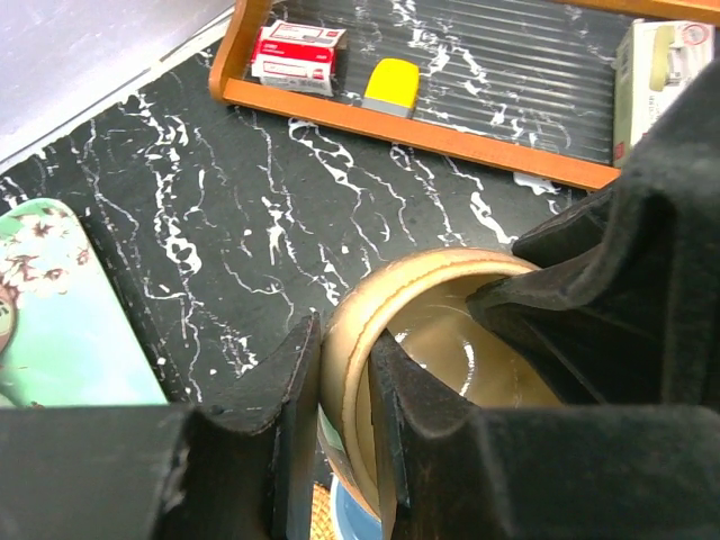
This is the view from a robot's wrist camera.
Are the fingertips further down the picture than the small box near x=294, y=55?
Yes.
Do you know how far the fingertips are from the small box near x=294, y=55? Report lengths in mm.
Distance is 319 mm.
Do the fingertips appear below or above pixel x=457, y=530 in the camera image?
In the camera image, the fingertips are above pixel x=457, y=530.
